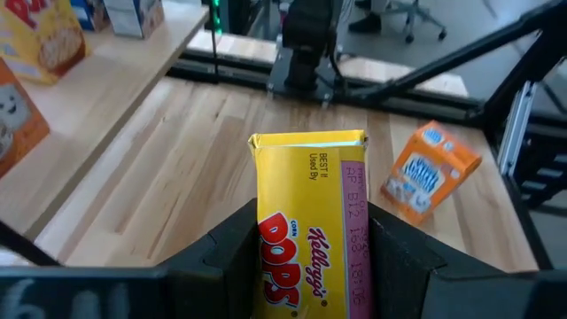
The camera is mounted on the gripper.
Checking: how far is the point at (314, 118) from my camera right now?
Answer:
approx. 0.529 metres
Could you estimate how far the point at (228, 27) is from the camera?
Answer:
approx. 1.804 metres
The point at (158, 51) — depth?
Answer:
approx. 0.359 metres
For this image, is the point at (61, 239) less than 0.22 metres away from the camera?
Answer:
nope
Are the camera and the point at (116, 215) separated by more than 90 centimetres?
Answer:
nope
